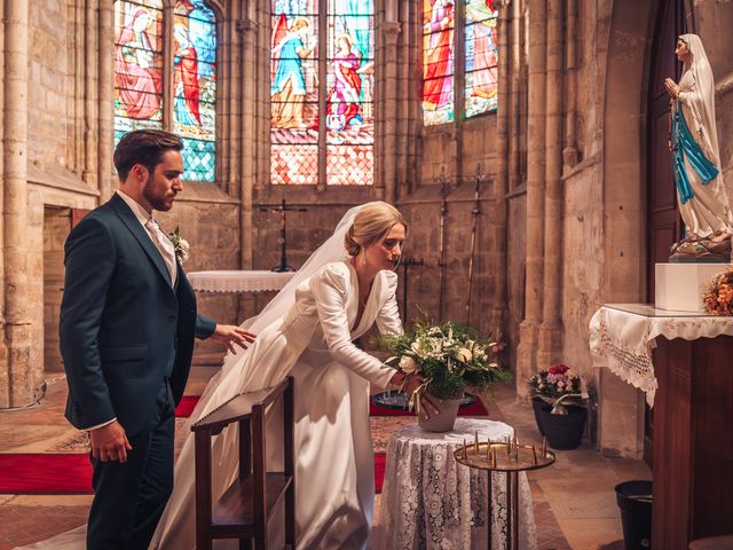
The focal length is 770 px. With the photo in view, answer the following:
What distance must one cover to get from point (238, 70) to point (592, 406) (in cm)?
923

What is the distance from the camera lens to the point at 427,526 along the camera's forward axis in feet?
11.2

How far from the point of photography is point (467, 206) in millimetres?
12164

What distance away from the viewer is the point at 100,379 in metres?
2.83

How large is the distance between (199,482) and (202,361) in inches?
366

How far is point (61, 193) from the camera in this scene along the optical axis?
981 centimetres

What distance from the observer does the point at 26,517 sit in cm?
486

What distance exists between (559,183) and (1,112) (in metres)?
6.03

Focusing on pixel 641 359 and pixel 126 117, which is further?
pixel 126 117

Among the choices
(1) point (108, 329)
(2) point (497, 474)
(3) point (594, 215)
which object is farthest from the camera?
(3) point (594, 215)

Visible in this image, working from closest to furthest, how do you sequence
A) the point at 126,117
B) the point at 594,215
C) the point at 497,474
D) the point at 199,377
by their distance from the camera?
1. the point at 497,474
2. the point at 594,215
3. the point at 199,377
4. the point at 126,117

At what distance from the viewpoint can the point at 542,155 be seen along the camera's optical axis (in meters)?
8.39

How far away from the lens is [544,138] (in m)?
8.38

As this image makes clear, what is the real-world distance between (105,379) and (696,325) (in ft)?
7.71

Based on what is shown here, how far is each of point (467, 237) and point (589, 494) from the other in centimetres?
723

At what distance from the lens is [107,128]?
10906mm

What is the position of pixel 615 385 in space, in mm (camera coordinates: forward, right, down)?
(6391, 2070, 918)

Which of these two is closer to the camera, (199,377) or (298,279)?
(298,279)

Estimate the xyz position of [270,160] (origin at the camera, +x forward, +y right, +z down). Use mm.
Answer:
(13953, -1735, -2067)

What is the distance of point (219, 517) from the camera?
3.05m

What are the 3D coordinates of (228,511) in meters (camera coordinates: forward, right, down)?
(3.11, -0.56, 0.95)

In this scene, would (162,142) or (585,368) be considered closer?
(162,142)

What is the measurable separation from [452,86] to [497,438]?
10160 millimetres
